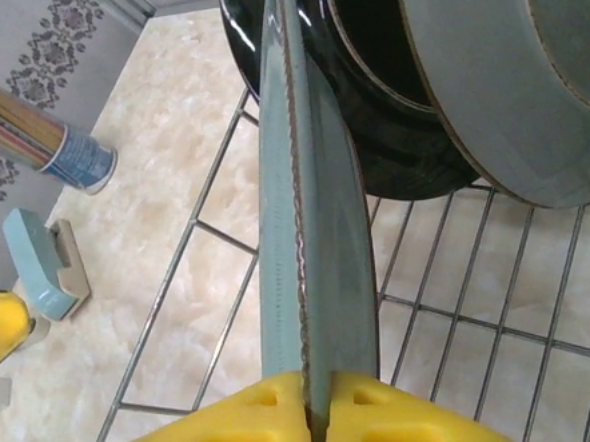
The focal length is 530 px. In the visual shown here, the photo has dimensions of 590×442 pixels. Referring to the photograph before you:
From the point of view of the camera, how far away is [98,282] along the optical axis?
0.57 m

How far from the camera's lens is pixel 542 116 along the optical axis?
0.22 meters

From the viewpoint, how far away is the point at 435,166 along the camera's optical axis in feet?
0.96

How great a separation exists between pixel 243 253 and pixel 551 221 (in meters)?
0.25

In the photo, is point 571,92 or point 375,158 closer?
point 571,92

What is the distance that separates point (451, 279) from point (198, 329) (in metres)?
0.23

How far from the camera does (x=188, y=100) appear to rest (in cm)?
60.3

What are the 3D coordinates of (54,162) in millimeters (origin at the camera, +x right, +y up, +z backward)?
(-273, 67, -597)

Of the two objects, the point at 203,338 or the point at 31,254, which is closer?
the point at 203,338

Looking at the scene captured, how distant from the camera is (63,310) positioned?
1.821 feet

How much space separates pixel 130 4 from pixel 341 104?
2.086ft

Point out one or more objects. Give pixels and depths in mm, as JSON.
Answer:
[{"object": "rack", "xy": [519, 335], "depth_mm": 297}, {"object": "grey plate", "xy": [546, 36], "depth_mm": 207}, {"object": "dark plate", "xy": [413, 156], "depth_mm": 285}, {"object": "light-blue plate", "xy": [313, 210], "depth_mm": 84}]

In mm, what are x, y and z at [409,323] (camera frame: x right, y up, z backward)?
(74, -66, -341)

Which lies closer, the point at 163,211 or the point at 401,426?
the point at 401,426

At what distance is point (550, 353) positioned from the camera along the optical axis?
286 mm

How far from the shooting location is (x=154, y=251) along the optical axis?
20.98 inches

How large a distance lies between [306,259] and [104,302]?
1.687ft

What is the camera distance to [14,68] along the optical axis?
0.70 meters
